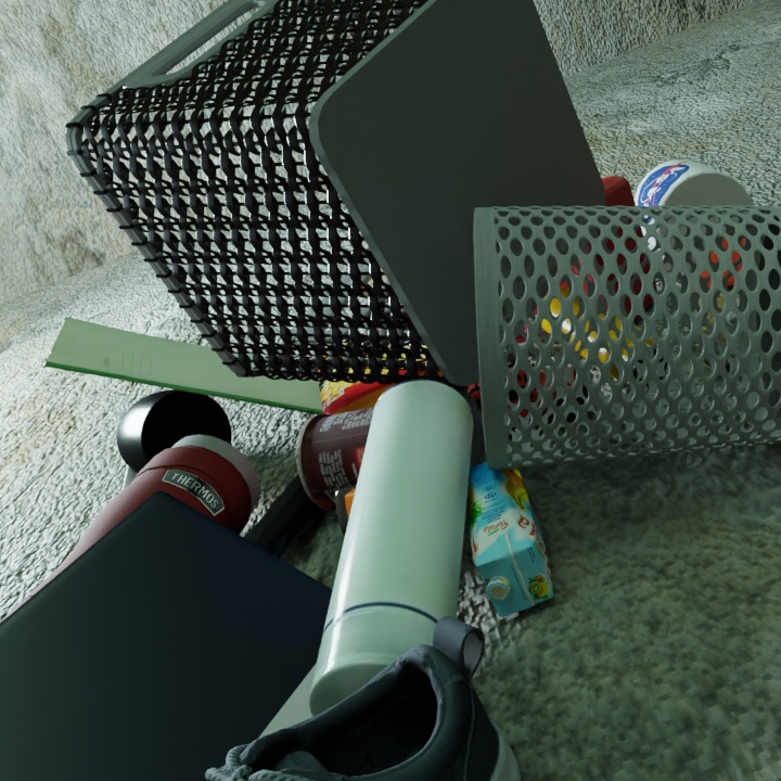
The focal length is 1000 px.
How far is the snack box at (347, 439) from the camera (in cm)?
71.4
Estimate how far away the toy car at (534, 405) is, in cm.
74.5
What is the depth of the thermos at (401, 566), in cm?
55.0
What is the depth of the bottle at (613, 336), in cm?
79.0
